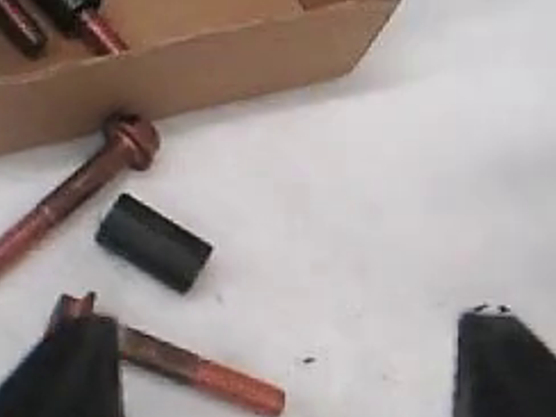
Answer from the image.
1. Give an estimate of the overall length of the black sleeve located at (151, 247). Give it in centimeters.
That's around 3.4 cm.
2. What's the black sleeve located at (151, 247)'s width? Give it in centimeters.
Roughly 1.7 cm.
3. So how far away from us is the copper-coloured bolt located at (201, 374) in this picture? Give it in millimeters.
It's about 328 mm away.
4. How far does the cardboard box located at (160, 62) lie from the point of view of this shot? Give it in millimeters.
About 349 mm.
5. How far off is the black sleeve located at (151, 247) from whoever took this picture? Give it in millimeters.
Depth: 342 mm.
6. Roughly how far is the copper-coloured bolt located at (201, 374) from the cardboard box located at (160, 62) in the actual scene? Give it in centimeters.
About 9.5 cm, straight-line.
